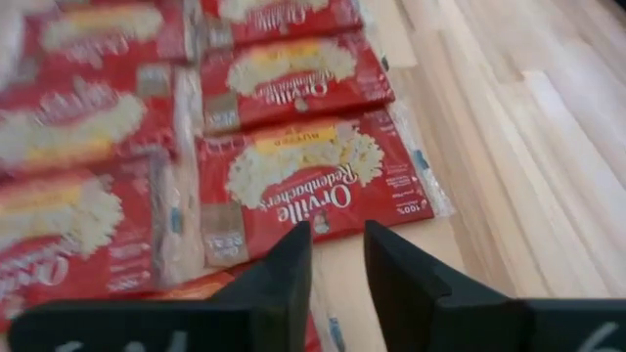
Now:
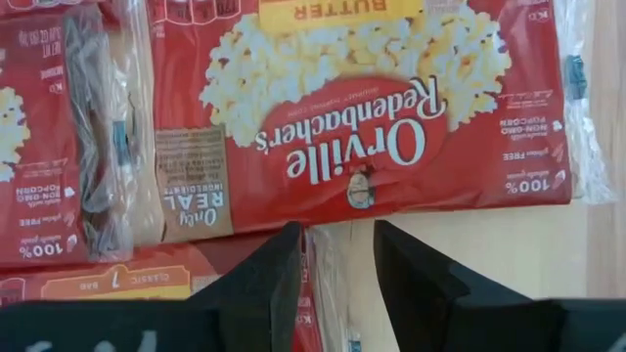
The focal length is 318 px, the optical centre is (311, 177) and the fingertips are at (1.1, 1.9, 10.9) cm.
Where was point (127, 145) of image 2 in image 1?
[178, 223]
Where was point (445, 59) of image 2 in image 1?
[352, 155]
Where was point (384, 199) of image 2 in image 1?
[335, 226]
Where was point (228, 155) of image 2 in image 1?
[243, 215]
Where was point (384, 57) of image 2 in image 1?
[321, 158]
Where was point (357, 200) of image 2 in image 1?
[320, 229]
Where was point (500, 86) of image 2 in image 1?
[381, 164]
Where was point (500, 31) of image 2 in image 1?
[375, 141]
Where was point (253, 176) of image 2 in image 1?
[259, 224]
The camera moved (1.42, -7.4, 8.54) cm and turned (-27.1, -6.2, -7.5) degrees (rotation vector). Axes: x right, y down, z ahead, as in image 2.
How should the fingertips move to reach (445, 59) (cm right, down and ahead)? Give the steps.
In image 1: (352, 155)
Lens distortion: small
Corrected for the turn = (352, 155) rotated by (27.1, 6.2, 7.5) degrees = (412, -7)
Shift in y = -7 - 59 = -66 px
Pixels from centre = -7 - 177 = -184 px
Depth = (focal length · move down - pixels from centre · move ahead) / shift = (318 · (-7.4) - (-184) · 8.54) / (-66) = (-2353.2 - (-1571.36)) / (-66) = -781.84 / (-66) = 11.8 cm
Right of the camera = (x - centre x) · depth / focal length = (445 - 311) · 11.8 / 318 = 5.0 cm
Down from the camera = (y - centre y) · depth / focal length = (59 - 177) · 11.8 / 318 = -4.4 cm
Offset = (right, down, depth) - fingertips = (5.0, -4.4, 11.8) - (1.1, 1.9, 10.9) = (3.9, -6.3, 0.9) cm
Would the fingertips close on that exact spot? no
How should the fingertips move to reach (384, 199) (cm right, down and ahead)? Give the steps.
In image 1: (335, 226)
Lens distortion: small
Corrected for the turn = (335, 226) rotated by (27.1, 6.2, 7.5) degrees = (376, 77)
Shift in y = 77 - 199 = -122 px
Pixels from centre = 77 - 177 = -100 px
Depth = (focal length · move down - pixels from centre · move ahead) / shift = (318 · (-7.4) - (-100) · 8.54) / (-122) = (-2353.2 - (-854)) / (-122) = -1499.2 / (-122) = 12.3 cm
Right of the camera = (x - centre x) · depth / focal length = (384 - 311) · 12.3 / 318 = 2.8 cm
Down from the camera = (y - centre y) · depth / focal length = (199 - 177) · 12.3 / 318 = 0.9 cm
Offset = (right, down, depth) - fingertips = (2.8, 0.9, 12.3) - (1.1, 1.9, 10.9) = (1.7, -1.0, 1.4) cm
Would the fingertips close on that exact spot? no
